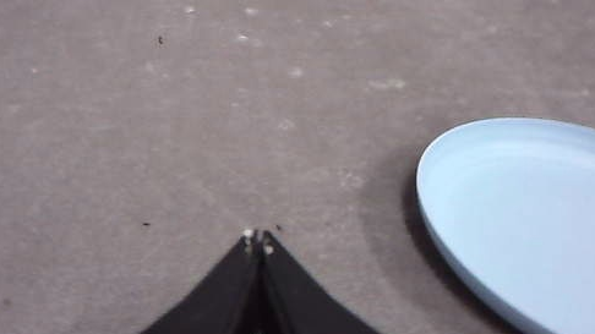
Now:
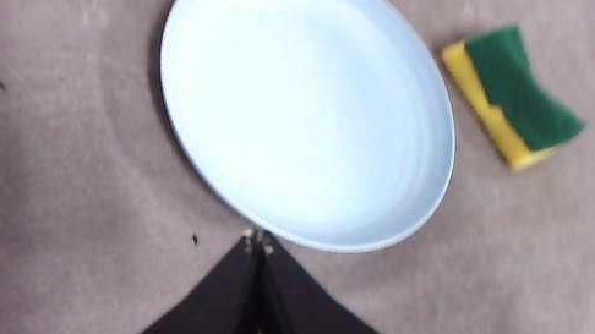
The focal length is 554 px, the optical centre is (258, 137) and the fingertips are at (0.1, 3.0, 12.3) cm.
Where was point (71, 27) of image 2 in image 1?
[332, 188]
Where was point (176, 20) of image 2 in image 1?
[427, 173]
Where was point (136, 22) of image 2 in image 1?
[388, 184]
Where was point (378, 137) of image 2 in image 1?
out of view
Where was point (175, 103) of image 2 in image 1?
[439, 243]
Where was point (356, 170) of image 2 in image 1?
out of view
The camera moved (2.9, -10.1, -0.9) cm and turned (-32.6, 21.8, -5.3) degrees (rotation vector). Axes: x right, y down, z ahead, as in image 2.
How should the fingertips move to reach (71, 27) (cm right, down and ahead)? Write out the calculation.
In image 1: (332, 188)
Lens distortion: small
With the camera's turn undone = (332, 188) rotated by (32.6, -21.8, 5.3) degrees = (119, -160)
Parallax in y = -160 - 27 = -187 px
Pixels from centre = -160 - 137 = -297 px
Depth = (focal length · move down - pixels from centre · move ahead) / parallax = (554 · (-10.1) - (-297) · (-0.9)) / (-187) = (-5595.4 - 267.3) / (-187) = -5862.7 / (-187) = 31.4 cm
Right of the camera = (x - centre x) · depth / focal length = (71 - 258) · 31.4 / 554 = -10.6 cm
Down from the camera = (y - centre y) · depth / focal length = (27 - 137) · 31.4 / 554 = -6.2 cm
From the fingertips = (right, down, depth) - fingertips = (-10.6, -6.2, 31.4) - (0.1, 3.0, 12.3) = (-10.7, -9.2, 19.1) cm
If I closed now, would that point be between the fingertips? no
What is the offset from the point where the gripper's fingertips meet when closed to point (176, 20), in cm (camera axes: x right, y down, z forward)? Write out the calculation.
In image 1: (427, 173)
Lens distortion: small
With the camera's turn undone = (427, 173) rotated by (32.6, -21.8, 5.3) degrees = (225, -159)
Parallax in y = -159 - 20 = -179 px
Pixels from centre = -159 - 137 = -296 px
Depth = (focal length · move down - pixels from centre · move ahead) / parallax = (554 · (-10.1) - (-296) · (-0.9)) / (-179) = (-5595.4 - 266.4) / (-179) = -5861.8 / (-179) = 32.7 cm
Right of the camera = (x - centre x) · depth / focal length = (176 - 258) · 32.7 / 554 = -4.8 cm
Down from the camera = (y - centre y) · depth / focal length = (20 - 137) · 32.7 / 554 = -6.9 cm
From the fingertips = (right, down, depth) - fingertips = (-4.8, -6.9, 32.7) - (0.1, 3.0, 12.3) = (-4.9, -9.9, 20.4) cm
If I closed now, would that point be between the fingertips? no
